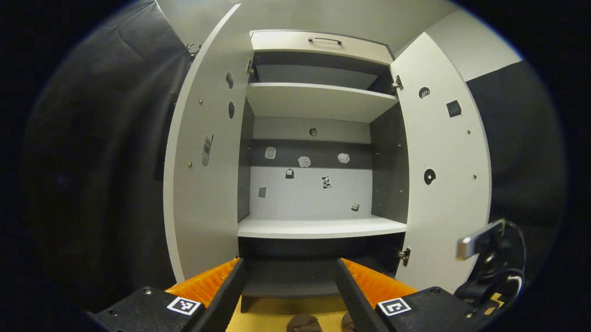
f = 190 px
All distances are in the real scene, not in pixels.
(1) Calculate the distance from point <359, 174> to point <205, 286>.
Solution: 28.2 inches
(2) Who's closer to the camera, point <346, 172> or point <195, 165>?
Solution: The nearer one is point <195, 165>.
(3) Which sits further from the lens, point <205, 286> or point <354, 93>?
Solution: Point <354, 93>, by depth.
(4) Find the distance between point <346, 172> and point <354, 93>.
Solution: I get 13.9 inches.
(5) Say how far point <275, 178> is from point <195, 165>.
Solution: That's roughly 19.6 inches.
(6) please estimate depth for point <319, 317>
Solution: Maybe 14.0 inches.
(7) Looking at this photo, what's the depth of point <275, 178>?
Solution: 27.8 inches from the camera.
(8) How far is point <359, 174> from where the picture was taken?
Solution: Looks like 28.4 inches.
